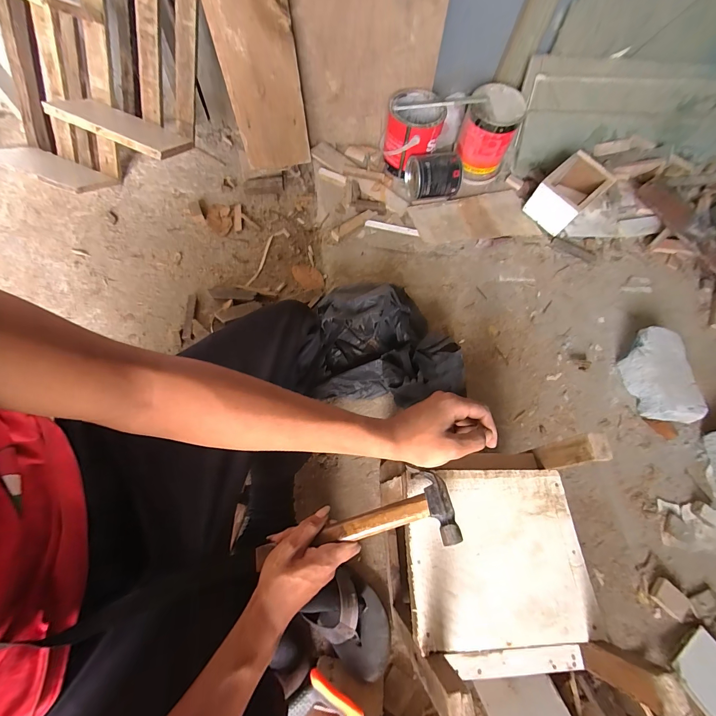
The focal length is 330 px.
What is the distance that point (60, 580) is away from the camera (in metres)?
0.299

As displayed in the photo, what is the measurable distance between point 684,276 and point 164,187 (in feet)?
4.918

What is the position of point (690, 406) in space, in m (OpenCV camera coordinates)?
(0.709, 0.104, 0.705)

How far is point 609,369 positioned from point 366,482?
0.652m

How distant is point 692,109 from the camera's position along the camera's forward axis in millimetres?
997

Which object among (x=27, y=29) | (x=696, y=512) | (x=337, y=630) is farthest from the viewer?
(x=27, y=29)

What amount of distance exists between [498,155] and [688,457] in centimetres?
89.8

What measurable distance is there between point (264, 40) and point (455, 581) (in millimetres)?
1087

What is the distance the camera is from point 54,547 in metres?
0.299

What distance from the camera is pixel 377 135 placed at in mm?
1028

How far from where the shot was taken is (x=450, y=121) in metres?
1.059

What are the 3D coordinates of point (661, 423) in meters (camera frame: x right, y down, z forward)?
(0.689, 0.148, 0.752)

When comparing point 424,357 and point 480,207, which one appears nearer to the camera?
point 424,357

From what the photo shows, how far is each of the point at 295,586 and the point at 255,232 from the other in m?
0.853

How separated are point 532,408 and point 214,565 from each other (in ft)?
2.242

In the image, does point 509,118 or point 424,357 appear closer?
point 424,357

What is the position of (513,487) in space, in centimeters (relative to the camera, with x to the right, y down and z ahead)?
(20.9, 17.5, 44.5)

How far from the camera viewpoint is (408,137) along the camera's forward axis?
881 mm

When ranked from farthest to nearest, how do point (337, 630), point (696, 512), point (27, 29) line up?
1. point (27, 29)
2. point (696, 512)
3. point (337, 630)

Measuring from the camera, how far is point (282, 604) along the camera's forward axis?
355mm

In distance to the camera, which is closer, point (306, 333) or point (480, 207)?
point (306, 333)

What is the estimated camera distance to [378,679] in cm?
54.6

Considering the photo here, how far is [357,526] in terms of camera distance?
0.401m
